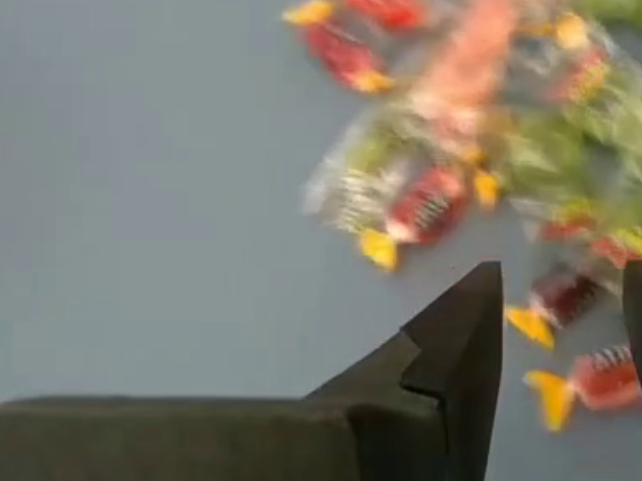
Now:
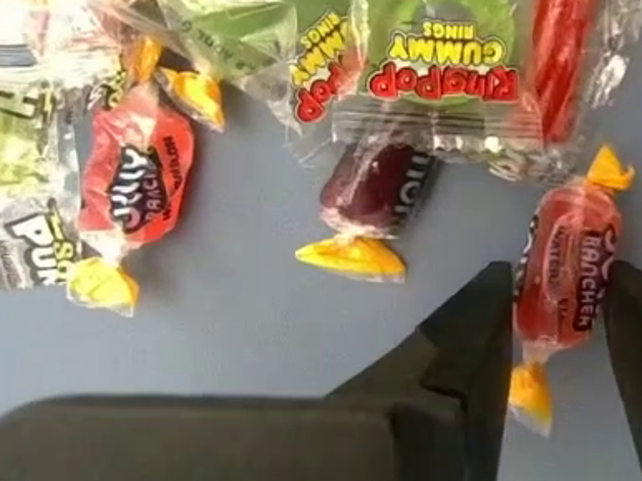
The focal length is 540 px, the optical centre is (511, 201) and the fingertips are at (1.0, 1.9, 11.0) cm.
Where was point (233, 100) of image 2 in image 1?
[503, 204]
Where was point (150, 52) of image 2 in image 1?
[478, 156]
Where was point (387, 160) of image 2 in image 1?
[580, 284]
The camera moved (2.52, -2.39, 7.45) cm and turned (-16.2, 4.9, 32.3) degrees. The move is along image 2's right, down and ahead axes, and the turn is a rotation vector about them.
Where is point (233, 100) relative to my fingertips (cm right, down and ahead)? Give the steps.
In image 1: (503, 204)
Lens distortion: small
With the camera's turn undone = (503, 204) rotated by (16.2, -4.9, -32.3) degrees = (417, 73)
Shift in x = 417 - 233 = 184 px
Pixels from centre = 417 - 511 = -94 px
Depth = (focal length * move right - pixels from centre * move ahead) / shift = (540 * 2.52 - (-94) * 7.45) / 184 = (1360.8 - (-700.3)) / 184 = 2061.1 / 184 = 11.2 cm
Right of the camera = (x - centre x) * depth / focal length = (233 - 511) * 11.2 / 540 = -5.8 cm
Down from the camera = (y - centre y) * depth / focal length = (100 - 201) * 11.2 / 540 = -2.1 cm
Offset = (right, down, depth) - fingertips = (-5.8, -2.1, 11.2) - (1.0, 1.9, 11.0) = (-6.8, -4.0, 0.2) cm
Between the fingers? no
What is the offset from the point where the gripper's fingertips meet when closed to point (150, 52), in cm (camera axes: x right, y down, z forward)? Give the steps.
In image 1: (478, 156)
Lens distortion: small
With the camera's turn undone = (478, 156) rotated by (16.2, -4.9, -32.3) degrees = (366, 42)
Shift in x = 366 - 150 = 216 px
Pixels from centre = 366 - 511 = -145 px
Depth = (focal length * move right - pixels from centre * move ahead) / shift = (540 * 2.52 - (-145) * 7.45) / 216 = (1360.8 - (-1080.25)) / 216 = 2441.05 / 216 = 11.3 cm
Right of the camera: about -7.7 cm
Down from the camera: about -3.2 cm
Offset = (right, down, depth) - fingertips = (-7.7, -3.2, 11.3) - (1.0, 1.9, 11.0) = (-8.7, -5.1, 0.3) cm
Between the fingers? no
